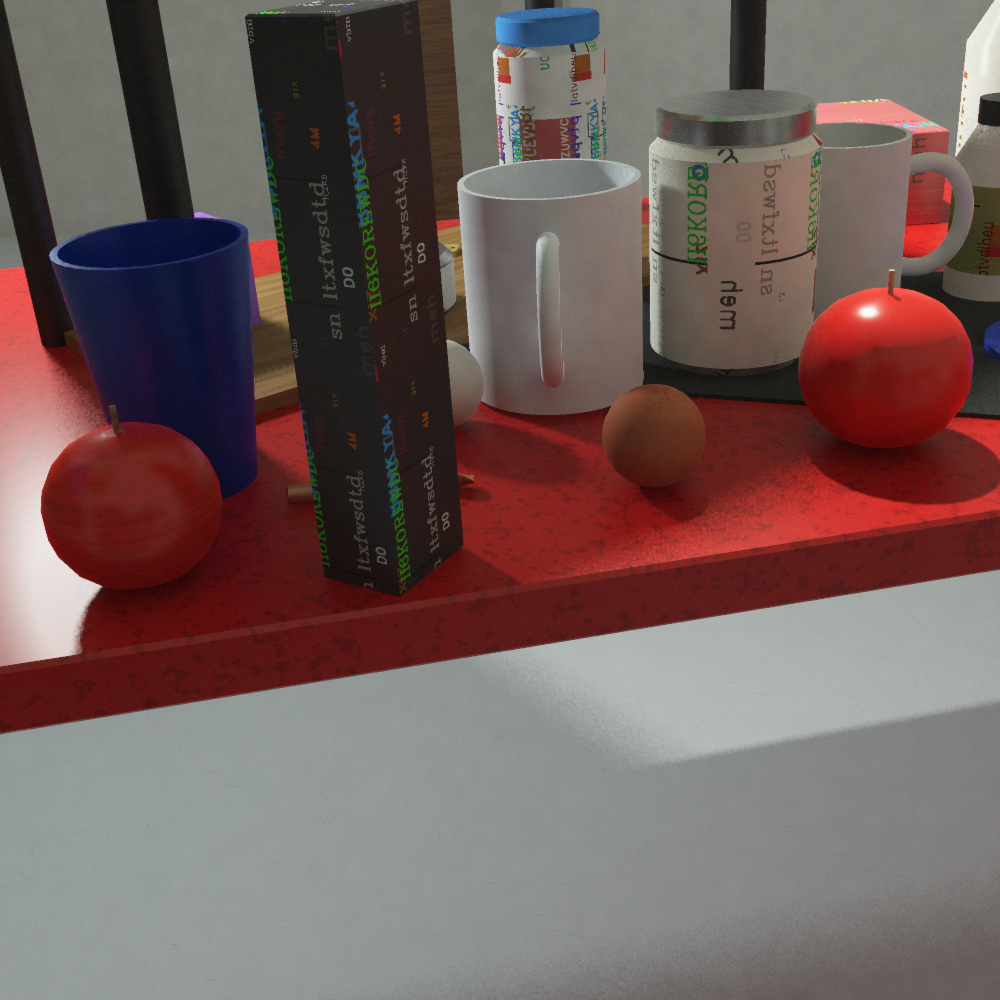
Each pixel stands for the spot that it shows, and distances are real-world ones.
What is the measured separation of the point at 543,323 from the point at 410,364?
11.9cm

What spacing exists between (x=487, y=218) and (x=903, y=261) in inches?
10.24

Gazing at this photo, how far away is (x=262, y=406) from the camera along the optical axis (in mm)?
630

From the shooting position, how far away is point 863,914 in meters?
1.210

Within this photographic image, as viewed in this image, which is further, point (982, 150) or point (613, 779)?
point (613, 779)

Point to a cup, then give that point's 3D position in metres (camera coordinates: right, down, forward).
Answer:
[170,331], at (-0.130, -0.066, 0.497)

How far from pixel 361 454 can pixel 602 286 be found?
0.611 ft

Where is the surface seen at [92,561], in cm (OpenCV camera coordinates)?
(-14.5, 2.2, 45.0)

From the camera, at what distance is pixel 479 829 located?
1.350 meters

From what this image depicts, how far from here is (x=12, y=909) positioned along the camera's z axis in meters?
1.286

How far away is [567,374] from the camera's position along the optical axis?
0.591 meters

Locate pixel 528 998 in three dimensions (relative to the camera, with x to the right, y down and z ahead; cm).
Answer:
(2.6, 45.2, 114.4)

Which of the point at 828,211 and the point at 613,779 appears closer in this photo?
the point at 828,211

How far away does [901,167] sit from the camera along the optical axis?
25.66 inches

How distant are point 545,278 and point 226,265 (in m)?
0.133

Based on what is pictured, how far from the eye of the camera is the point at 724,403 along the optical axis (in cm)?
60.6

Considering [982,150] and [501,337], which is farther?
[982,150]

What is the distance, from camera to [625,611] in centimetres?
47.6

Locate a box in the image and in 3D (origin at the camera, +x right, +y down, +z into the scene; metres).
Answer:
(361, 281), at (-0.045, -0.071, 0.408)
